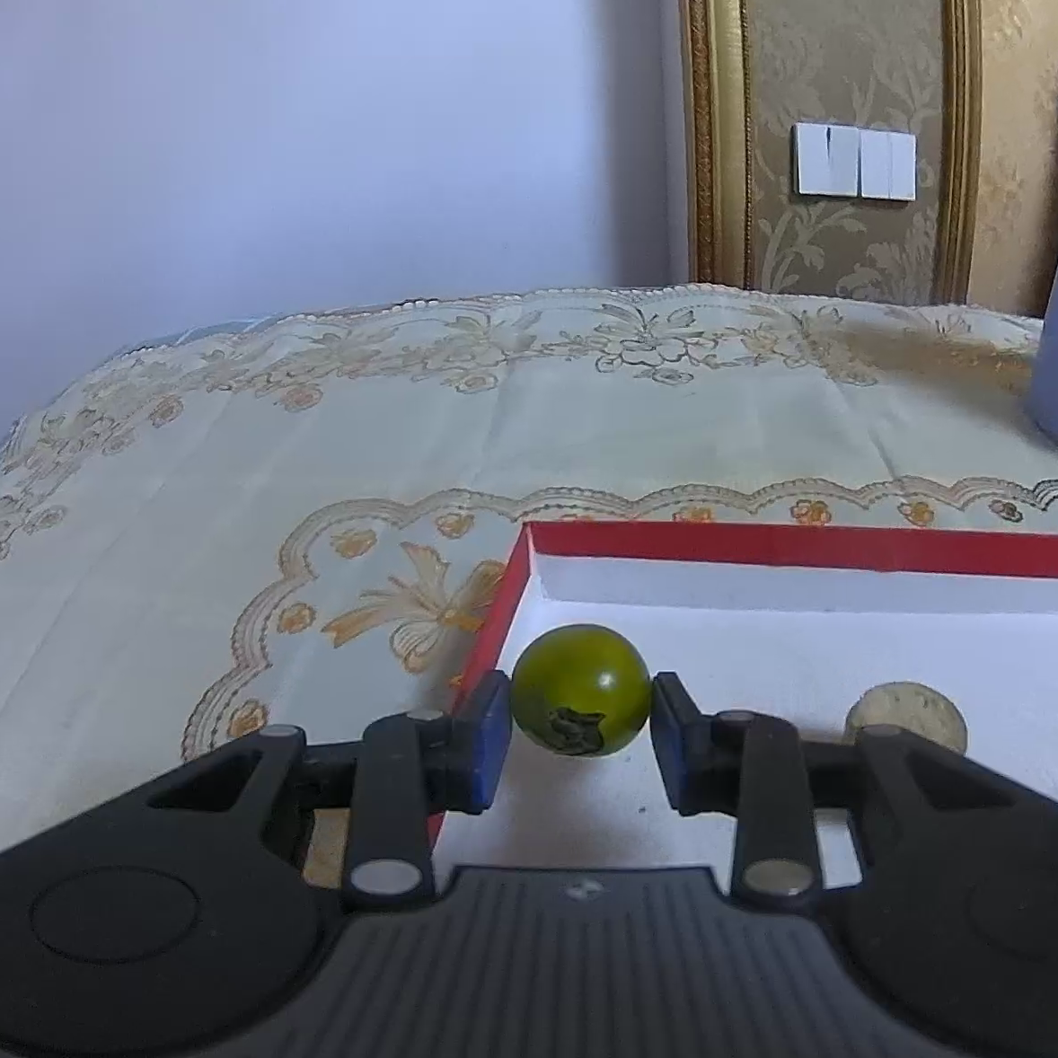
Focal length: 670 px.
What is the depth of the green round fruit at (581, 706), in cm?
14.7
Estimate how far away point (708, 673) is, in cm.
21.2
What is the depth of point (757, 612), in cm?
23.1
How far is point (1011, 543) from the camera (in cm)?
20.8
